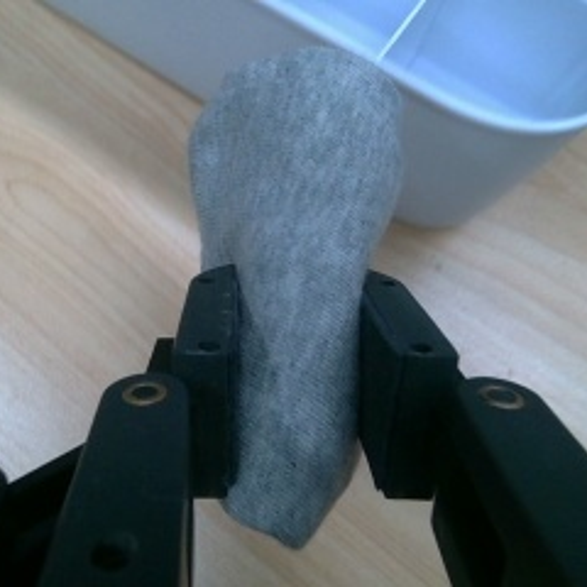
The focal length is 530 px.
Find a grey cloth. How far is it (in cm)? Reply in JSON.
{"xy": [294, 150], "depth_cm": 9.2}
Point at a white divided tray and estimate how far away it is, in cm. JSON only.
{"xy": [514, 69], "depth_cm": 22.1}
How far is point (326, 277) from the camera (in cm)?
8.9
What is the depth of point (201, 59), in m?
0.185
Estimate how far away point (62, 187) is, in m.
0.209
